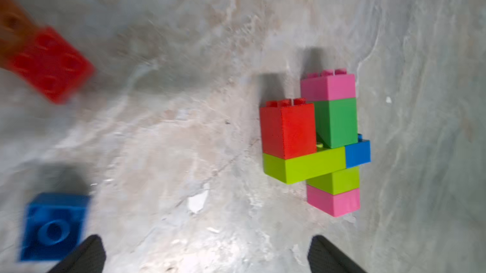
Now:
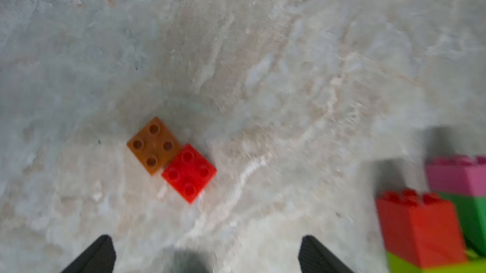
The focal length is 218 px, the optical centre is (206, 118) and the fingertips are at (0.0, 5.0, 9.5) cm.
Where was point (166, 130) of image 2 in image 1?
[11, 2]
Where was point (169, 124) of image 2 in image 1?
[24, 2]
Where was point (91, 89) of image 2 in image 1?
out of view
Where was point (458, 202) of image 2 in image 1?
[316, 105]
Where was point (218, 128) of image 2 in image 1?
[99, 19]
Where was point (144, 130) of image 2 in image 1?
out of view
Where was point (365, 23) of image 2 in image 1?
out of view
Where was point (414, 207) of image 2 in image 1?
[286, 107]
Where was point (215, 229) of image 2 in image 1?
[95, 139]
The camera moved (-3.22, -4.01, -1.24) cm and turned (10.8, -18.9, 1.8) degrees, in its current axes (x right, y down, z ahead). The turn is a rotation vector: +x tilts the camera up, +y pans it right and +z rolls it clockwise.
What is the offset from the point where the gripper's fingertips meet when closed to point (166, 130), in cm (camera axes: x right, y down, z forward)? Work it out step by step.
Match in image 1: (11, 2)
Lens distortion: small, but non-square pixels can throw off triangulation
Depth ≈ 17.2 cm
Right of the camera ≈ -3.2 cm
Down from the camera ≈ 0.8 cm
Offset = (right, down, depth) - fingertips = (-3.2, 0.8, 17.2) - (0.0, 5.0, 9.5) = (-3.2, -4.2, 7.7) cm
Would closing now pinch that exact spot? no
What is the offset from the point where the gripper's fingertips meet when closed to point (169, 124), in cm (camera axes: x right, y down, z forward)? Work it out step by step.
Match in image 1: (24, 2)
Lens distortion: small, but non-square pixels can throw off triangulation
Depth ≈ 19.2 cm
Right of the camera = (x - centre x) × depth / focal length = (169 - 206) × 19.2 / 218 = -3.3 cm
Down from the camera = (y - centre y) × depth / focal length = (124 - 118) × 19.2 / 218 = 0.5 cm
Offset = (right, down, depth) - fingertips = (-3.3, 0.5, 19.2) - (0.0, 5.0, 9.5) = (-3.3, -4.5, 9.7) cm
Would closing now pinch that exact spot? no
